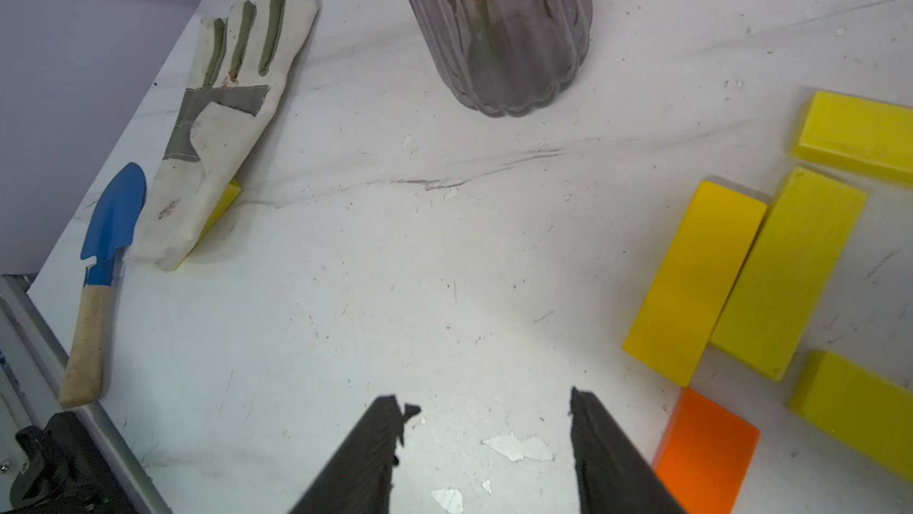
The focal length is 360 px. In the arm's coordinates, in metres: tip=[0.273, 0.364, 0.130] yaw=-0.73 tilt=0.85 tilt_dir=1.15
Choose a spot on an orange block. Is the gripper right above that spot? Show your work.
Orange block: at (710, 440)
Where the gripper would land: (550, 380)
Error right in the image ≈ 0.070 m
Error up in the image ≈ -0.019 m
Image right, in the arm's axes = (cos(yaw), sin(yaw)) = (cos(-0.73), sin(-0.73)) = (0.745, -0.667)
Image up, in the arm's axes = (-sin(yaw), cos(yaw)) = (0.667, 0.745)
Move = error right * image right + error up * image up = 0.070 * (0.745, -0.667) + (-0.019) * (0.667, 0.745) = (0.039, -0.061) m
Goal = tip + move = (0.273, 0.364) + (0.039, -0.061) = (0.312, 0.303) m
Distance to move = sqrt(0.039^2 + (-0.061)^2) = 0.072 m
Lined up (within 0.02 m)? 0.072 >= 0.02, so no
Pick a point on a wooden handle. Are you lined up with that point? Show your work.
Wooden handle: at (84, 368)
Where the gripper would land: (550, 380)
Error right in the image ≈ -0.376 m
Error up in the image ≈ -0.005 m (as if seen from straight overhead; perspective puts the point's pixel above the landing spot)
Image right, in the arm's axes = (cos(yaw), sin(yaw)) = (cos(-0.73), sin(-0.73)) = (0.745, -0.667)
Image up, in the arm's axes = (-sin(yaw), cos(yaw)) = (0.667, 0.745)
Move = error right * image right + error up * image up = -0.376 * (0.745, -0.667) + (-0.005) * (0.667, 0.745) = (-0.283, 0.247) m
Goal = tip + move = (0.273, 0.364) + (-0.283, 0.247) = (-0.010, 0.611) m
Distance to move = sqrt((-0.283)^2 + 0.247^2) = 0.376 m
Lined up (within 0.02 m)? 0.376 >= 0.02, so no
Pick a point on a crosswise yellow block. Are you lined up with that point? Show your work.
Crosswise yellow block: at (842, 142)
Where the gripper would land: (550, 380)
Error right in the image ≈ 0.147 m
Error up in the image ≈ 0.103 m
Image right, in the arm's axes = (cos(yaw), sin(yaw)) = (cos(-0.73), sin(-0.73)) = (0.745, -0.667)
Image up, in the arm's axes = (-sin(yaw), cos(yaw)) = (0.667, 0.745)
Move = error right * image right + error up * image up = 0.147 * (0.745, -0.667) + 0.103 * (0.667, 0.745) = (0.178, -0.021) m
Goal = tip + move = (0.273, 0.364) + (0.178, -0.021) = (0.451, 0.343) m
Distance to move = sqrt(0.178^2 + (-0.021)^2) = 0.179 m
Lined up (within 0.02 m)? 0.179 >= 0.02, so no
